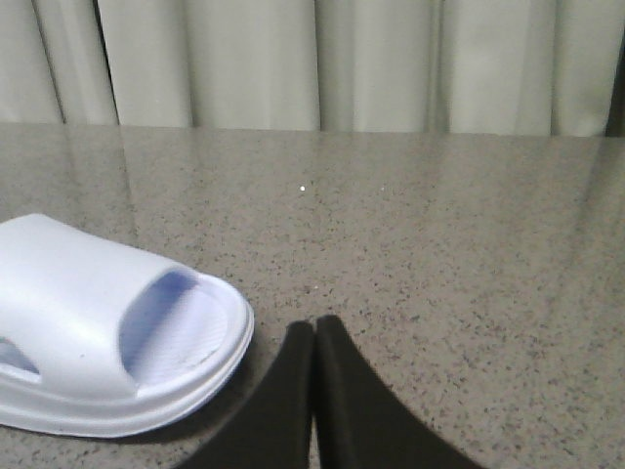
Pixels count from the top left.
(1) ok so the spot at (533, 24) and the spot at (191, 291), which one is further away from the camera in this shot
1: the spot at (533, 24) 2: the spot at (191, 291)
Solution: 1
(2) How far apart, point to point, are the spot at (533, 24) and the spot at (526, 71)?
1: 1.0 in 2: 2.1 in
Solution: 2
(3) depth of the spot at (526, 71)
1: 45.6 in 2: 23.1 in
Solution: 2
(4) What's the distance between the spot at (191, 291) and the spot at (590, 67)?
1: 75.4 in 2: 22.5 in 3: 50.4 in 4: 33.7 in
Solution: 2
(5) How far off is the spot at (141, 258) from whoever took this picture?
1: 1.1 in 2: 2.2 in 3: 9.1 in 4: 4.5 in
Solution: 3
(6) Please tell me the depth of the spot at (317, 429) as seen from the camera.
1: 7.7 in 2: 1.9 in 3: 3.8 in
Solution: 3
(7) What's the camera depth reading for the spot at (229, 44)?
1: 93.5 in 2: 11.6 in 3: 23.2 in 4: 46.6 in
Solution: 3
(8) the depth at the spot at (590, 67)?
1: 23.2 in 2: 34.4 in
Solution: 1
